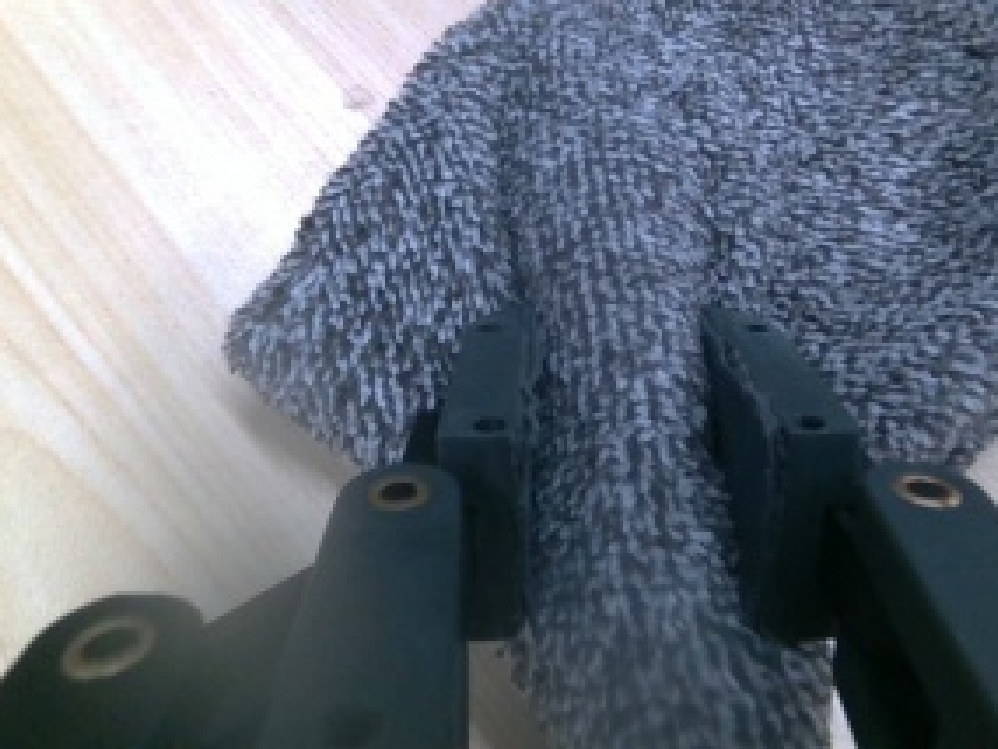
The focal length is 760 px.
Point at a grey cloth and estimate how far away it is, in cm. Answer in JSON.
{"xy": [789, 138], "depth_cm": 12.9}
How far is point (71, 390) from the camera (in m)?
0.115
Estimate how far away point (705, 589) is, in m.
0.077
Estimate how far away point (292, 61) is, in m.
0.149
